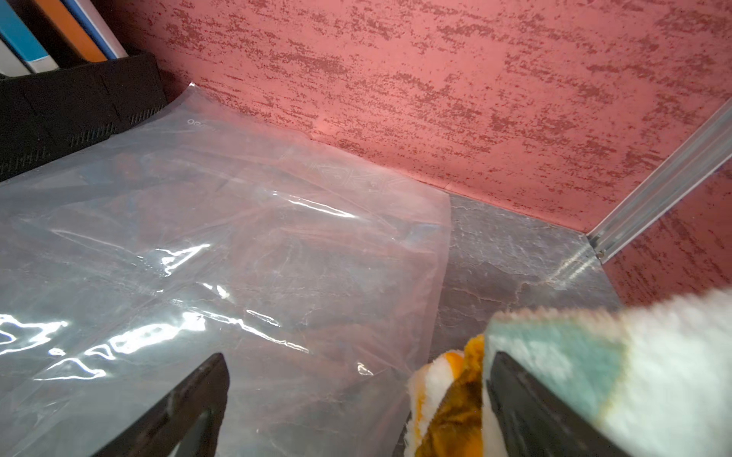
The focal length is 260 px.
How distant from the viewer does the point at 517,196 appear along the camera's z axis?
44.7 centimetres

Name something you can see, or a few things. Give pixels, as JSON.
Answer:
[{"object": "blanket", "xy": [455, 403]}]

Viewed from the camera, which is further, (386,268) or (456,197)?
(456,197)

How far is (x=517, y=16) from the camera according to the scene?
0.308 metres

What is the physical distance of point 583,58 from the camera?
31.6cm

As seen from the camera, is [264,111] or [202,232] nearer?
[202,232]

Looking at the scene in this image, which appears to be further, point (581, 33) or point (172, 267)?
point (581, 33)

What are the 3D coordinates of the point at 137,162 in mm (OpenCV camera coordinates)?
(-308, -78, 352)

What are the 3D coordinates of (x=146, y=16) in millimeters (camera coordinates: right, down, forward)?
(-356, -319, 422)

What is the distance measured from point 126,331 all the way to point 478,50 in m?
0.473

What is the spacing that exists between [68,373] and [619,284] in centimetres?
67.5

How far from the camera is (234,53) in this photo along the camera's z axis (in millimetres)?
421

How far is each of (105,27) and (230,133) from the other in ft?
0.602

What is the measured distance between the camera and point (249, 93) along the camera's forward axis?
457 mm

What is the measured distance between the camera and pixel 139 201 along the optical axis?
30.7 cm

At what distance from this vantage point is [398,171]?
0.473 meters

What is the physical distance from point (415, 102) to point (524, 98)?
0.148 m

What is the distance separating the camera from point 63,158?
1.088 feet
